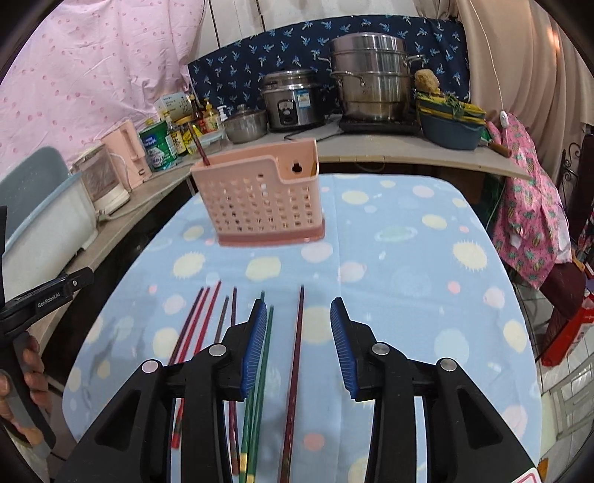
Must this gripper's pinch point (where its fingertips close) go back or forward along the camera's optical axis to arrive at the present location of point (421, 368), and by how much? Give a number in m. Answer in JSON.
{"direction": "back", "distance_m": 0.062}

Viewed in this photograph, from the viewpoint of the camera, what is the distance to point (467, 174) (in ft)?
1.82

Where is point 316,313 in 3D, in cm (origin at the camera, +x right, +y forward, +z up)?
(2.1, 26.3, -7.5)

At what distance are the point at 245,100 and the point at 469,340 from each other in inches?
52.82

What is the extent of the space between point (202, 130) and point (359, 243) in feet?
3.30

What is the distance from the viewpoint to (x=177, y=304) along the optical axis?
29.8cm

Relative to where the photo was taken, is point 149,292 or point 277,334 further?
point 149,292

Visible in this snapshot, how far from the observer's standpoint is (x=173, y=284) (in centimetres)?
33.1

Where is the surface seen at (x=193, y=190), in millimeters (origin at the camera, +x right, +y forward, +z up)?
(-366, 730, 206)

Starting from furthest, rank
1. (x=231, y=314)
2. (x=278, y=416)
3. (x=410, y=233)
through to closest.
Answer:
(x=410, y=233) → (x=231, y=314) → (x=278, y=416)

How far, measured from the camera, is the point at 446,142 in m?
0.53

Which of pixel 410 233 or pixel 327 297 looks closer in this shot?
pixel 327 297

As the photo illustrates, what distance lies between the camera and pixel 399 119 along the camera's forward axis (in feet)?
2.12

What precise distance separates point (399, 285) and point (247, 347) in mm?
241

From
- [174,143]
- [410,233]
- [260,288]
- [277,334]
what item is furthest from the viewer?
[174,143]

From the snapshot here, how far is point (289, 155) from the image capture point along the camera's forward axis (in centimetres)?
32.9

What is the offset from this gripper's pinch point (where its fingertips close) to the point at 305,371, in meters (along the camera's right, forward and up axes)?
(0.006, 0.083, -0.088)

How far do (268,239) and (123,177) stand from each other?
63.4 centimetres

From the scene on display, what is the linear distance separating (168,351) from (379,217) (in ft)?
1.27

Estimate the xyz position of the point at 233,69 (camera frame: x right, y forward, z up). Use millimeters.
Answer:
(-341, 895, 942)

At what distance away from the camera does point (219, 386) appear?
0.06 metres

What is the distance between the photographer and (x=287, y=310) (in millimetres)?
271

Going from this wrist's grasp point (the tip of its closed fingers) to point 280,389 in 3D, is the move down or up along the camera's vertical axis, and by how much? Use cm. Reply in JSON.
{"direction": "down", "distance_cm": 10.3}

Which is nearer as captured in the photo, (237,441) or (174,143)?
(237,441)

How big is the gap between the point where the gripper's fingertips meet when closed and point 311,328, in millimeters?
131

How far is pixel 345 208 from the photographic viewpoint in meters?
0.42

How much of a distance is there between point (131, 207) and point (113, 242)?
16.4cm
